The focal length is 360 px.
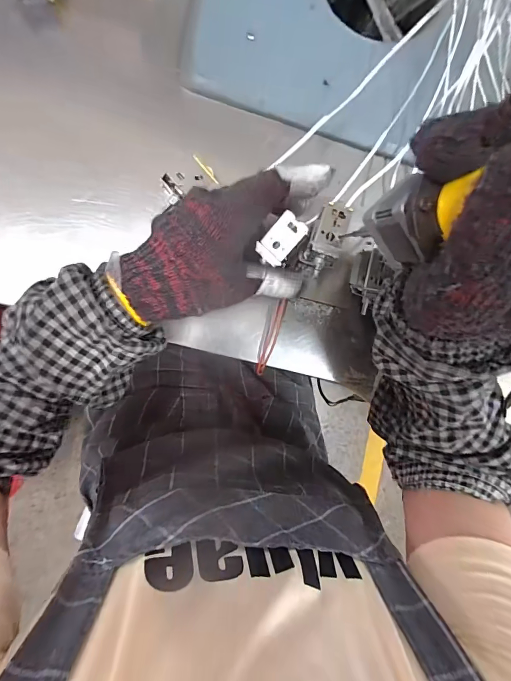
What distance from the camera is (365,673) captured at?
18.6cm

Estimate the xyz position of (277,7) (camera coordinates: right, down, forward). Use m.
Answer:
(0.020, -0.306, 0.327)

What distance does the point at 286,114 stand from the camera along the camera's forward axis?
1.099 ft

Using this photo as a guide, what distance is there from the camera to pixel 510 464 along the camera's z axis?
27.5cm

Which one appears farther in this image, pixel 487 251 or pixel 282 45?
pixel 282 45

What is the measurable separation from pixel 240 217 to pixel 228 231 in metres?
0.013

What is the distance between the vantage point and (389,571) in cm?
24.8

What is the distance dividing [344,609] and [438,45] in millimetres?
417

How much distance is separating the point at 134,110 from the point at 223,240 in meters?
0.299

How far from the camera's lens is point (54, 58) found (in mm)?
369

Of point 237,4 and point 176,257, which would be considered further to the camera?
point 237,4

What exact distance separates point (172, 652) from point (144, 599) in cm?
3.5

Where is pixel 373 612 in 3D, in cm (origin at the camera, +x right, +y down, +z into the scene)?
(7.2, 16.7, 21.9)

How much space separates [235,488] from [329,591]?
9.9 cm

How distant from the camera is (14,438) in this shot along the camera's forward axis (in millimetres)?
259

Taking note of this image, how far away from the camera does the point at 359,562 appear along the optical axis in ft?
0.823

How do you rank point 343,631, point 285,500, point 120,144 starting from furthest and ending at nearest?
point 120,144, point 285,500, point 343,631

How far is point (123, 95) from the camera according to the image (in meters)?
0.412

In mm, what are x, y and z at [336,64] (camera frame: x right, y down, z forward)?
(76, -260, 335)

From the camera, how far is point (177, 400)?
521 mm

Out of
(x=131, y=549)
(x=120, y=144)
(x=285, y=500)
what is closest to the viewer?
(x=131, y=549)

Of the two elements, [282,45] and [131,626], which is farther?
[282,45]

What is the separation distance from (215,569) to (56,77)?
491 millimetres
